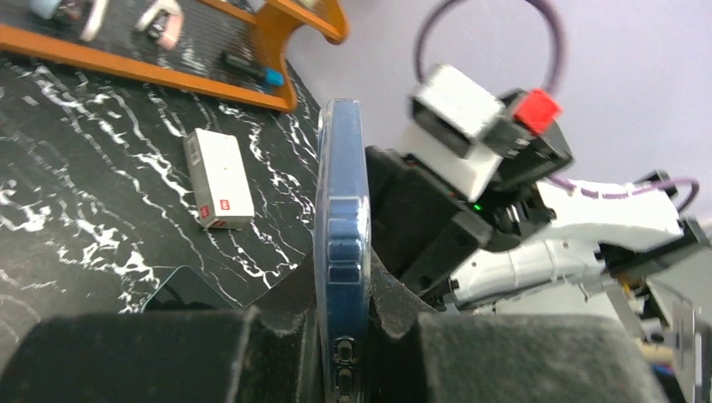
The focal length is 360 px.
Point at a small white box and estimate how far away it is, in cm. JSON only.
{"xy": [218, 178], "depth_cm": 41.6}
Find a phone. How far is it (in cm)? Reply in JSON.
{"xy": [342, 218], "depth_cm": 7.6}
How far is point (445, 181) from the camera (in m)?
0.209
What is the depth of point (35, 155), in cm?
31.1
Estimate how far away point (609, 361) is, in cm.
3.2
